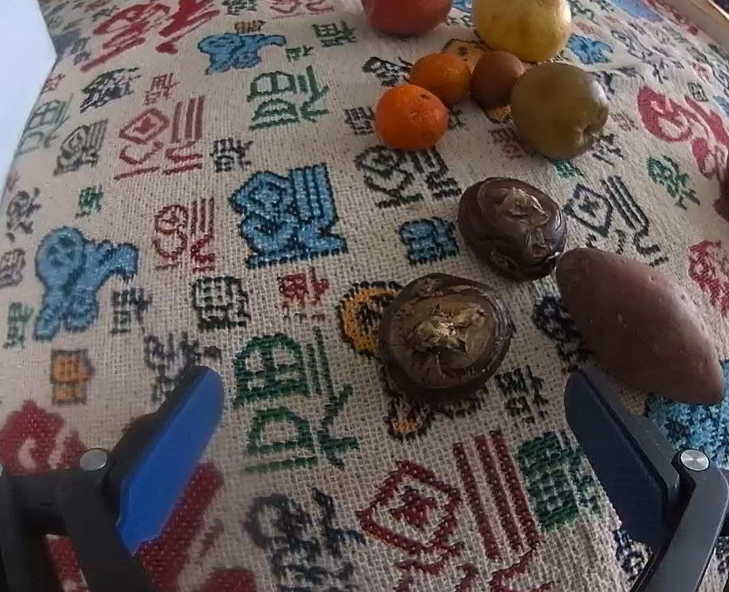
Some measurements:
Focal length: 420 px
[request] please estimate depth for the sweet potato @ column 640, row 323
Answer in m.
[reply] 0.116 meters or so.
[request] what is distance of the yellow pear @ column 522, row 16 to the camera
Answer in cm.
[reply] It's about 19.8 centimeters away.
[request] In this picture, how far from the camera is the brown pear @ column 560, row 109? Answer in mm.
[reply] About 159 millimeters.
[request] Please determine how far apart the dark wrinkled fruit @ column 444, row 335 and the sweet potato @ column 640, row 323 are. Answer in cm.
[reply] 6.7 centimeters or so.
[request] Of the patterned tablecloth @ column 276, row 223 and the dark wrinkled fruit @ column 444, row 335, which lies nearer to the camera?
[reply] The dark wrinkled fruit is closer.
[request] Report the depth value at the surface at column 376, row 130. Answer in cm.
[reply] About 18.3 centimeters from the camera.
